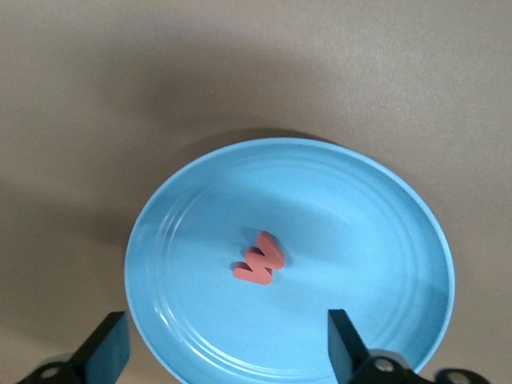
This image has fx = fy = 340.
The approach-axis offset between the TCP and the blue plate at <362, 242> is 4.9 cm.
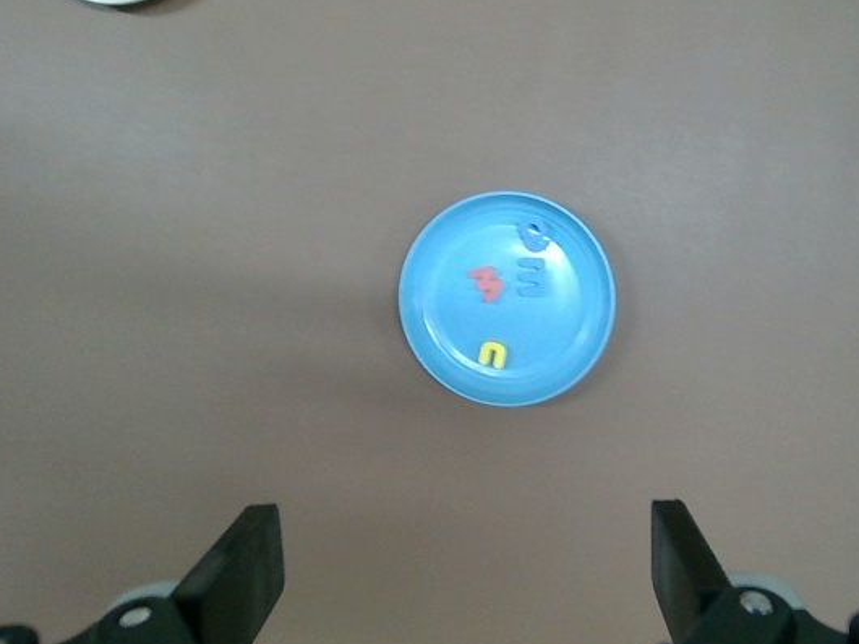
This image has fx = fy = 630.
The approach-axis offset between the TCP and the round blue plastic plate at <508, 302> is 43.0 cm.
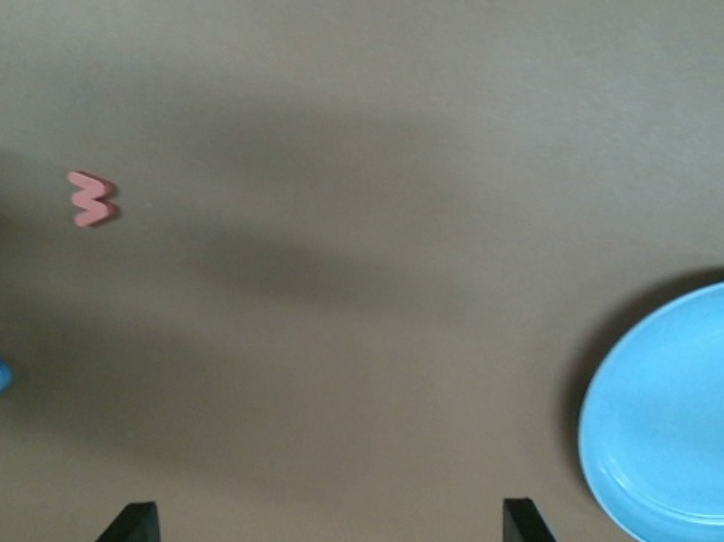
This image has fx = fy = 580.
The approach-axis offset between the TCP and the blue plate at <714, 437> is 20.2 cm.
